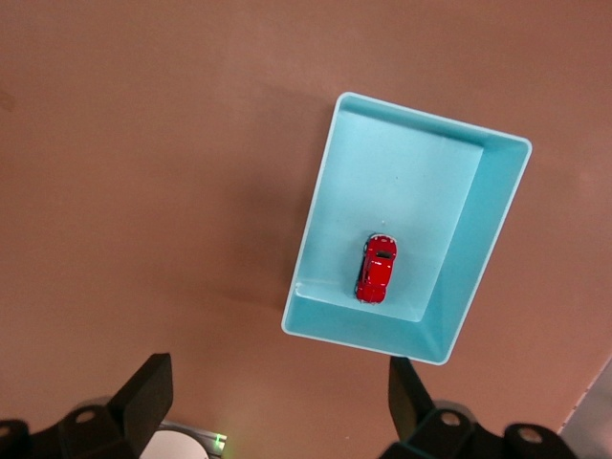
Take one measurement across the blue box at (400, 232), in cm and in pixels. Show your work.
True span: about 25.1 cm
Edges: (310, 210), (489, 255)
Span in the image = sqrt((489 - 310)^2 + (255 - 210)^2) = 185 px
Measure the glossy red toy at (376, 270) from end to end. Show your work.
True span: about 10.4 cm
Edges: (369, 303), (384, 234)
Span in the image = sqrt((384 - 369)^2 + (303 - 234)^2) = 71 px
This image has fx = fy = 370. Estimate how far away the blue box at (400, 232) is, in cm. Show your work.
Depth = focal length * true span / span in the image = 370 * 25.1 / 185 = 50.2 cm
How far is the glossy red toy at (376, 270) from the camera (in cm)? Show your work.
Depth = focal length * true span / span in the image = 370 * 10.4 / 71 = 54.2 cm
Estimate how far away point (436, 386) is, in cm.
64.1
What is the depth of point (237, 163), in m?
0.534
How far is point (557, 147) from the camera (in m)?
0.530
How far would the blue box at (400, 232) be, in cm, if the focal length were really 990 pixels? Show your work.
Depth = focal length * true span / span in the image = 990 * 25.1 / 185 = 134.3 cm
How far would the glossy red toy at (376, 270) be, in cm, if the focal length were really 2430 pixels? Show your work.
Depth = focal length * true span / span in the image = 2430 * 10.4 / 71 = 355.9 cm
